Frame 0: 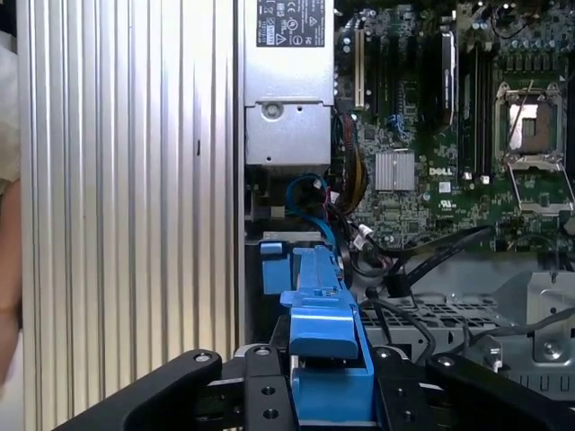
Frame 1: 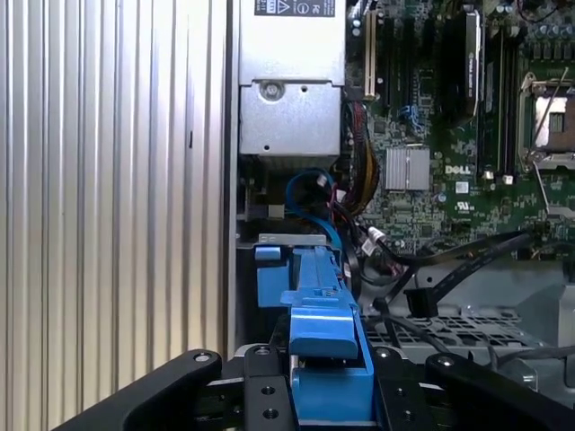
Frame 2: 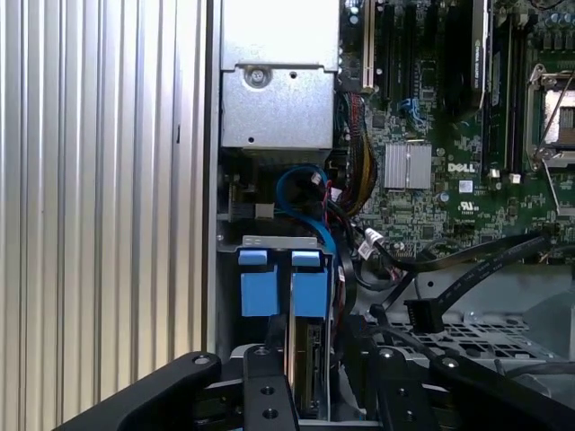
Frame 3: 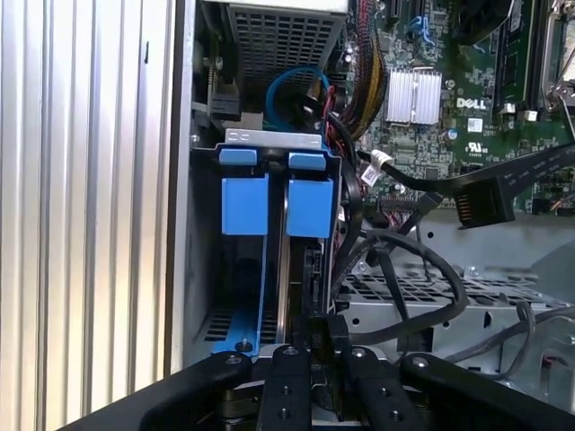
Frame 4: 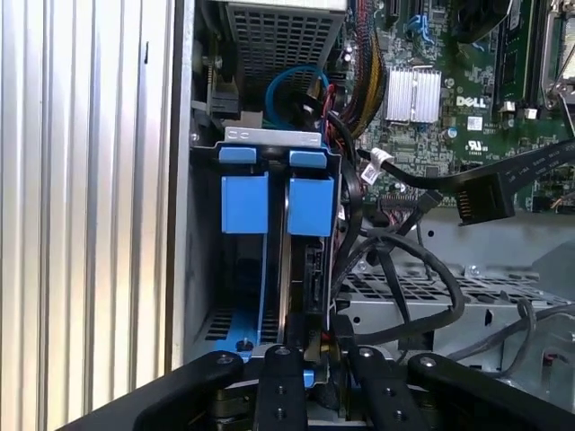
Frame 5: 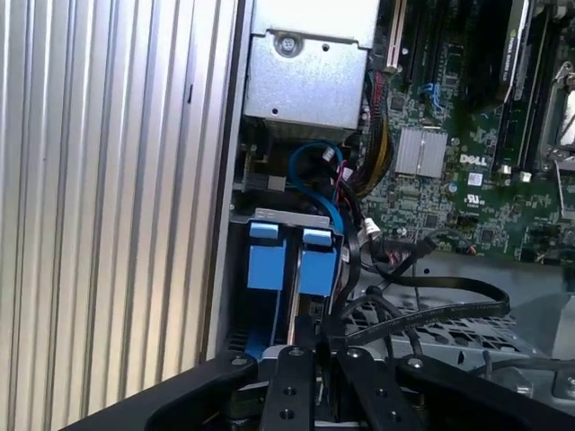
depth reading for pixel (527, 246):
348 mm.
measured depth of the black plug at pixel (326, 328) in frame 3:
148 mm.
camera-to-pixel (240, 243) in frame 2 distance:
221 mm.
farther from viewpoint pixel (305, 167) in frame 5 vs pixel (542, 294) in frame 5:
Pixel (542, 294) in frame 5.
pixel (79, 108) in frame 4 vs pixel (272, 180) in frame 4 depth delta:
131 mm.
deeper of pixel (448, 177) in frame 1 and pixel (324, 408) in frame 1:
Pixel (448, 177) in frame 1.
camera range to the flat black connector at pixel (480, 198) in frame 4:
109 mm.
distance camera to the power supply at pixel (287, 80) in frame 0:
257 mm.
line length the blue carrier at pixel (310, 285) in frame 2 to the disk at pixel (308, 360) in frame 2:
47 mm.
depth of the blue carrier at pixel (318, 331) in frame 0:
109 mm.
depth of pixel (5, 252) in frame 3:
302 mm.
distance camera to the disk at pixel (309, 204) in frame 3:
163 mm.
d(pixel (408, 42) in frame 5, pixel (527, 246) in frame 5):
228 mm.
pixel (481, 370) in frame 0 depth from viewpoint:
104 mm.
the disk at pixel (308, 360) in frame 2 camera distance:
215 mm.
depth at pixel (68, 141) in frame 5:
351 mm.
